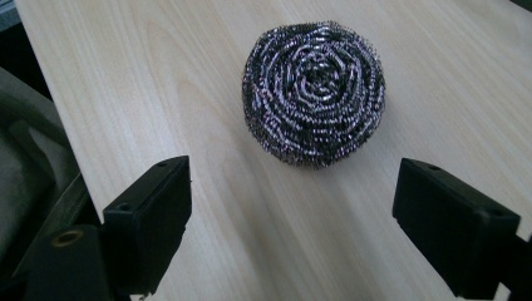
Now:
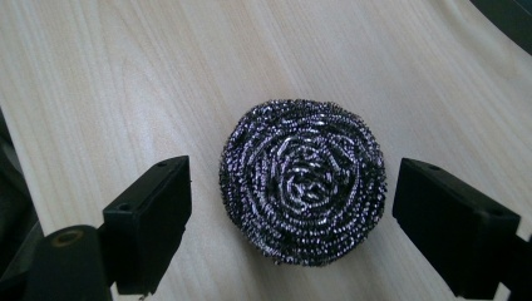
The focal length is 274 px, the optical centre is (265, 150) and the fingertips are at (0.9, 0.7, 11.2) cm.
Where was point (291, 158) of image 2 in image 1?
[303, 63]
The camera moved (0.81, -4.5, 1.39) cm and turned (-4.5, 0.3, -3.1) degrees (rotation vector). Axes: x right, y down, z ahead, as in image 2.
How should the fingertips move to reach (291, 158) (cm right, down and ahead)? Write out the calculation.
Match in image 1: (303, 63)
Lens distortion: small
With the camera's turn undone = (303, 63) rotated by (4.5, -0.3, 3.1) degrees = (308, 41)
Disparity in y = 41 - 158 = -117 px
Pixels from centre = 41 - 150 = -109 px
Depth = (focal length · move down - pixels from centre · move ahead) / disparity = (274 · (-4.5) - (-109) · 1.39) / (-117) = (-1233 - (-151.51)) / (-117) = -1081.49 / (-117) = 9.2 cm
Right of the camera = (x - centre x) · depth / focal length = (291 - 265) · 9.2 / 274 = 0.9 cm
Down from the camera = (y - centre y) · depth / focal length = (158 - 150) · 9.2 / 274 = 0.3 cm
Offset = (right, down, depth) - fingertips = (0.9, 0.3, 9.2) - (0.9, 0.7, 11.2) = (0.0, -0.4, -2.0) cm
Is that point where the fingertips would close? yes
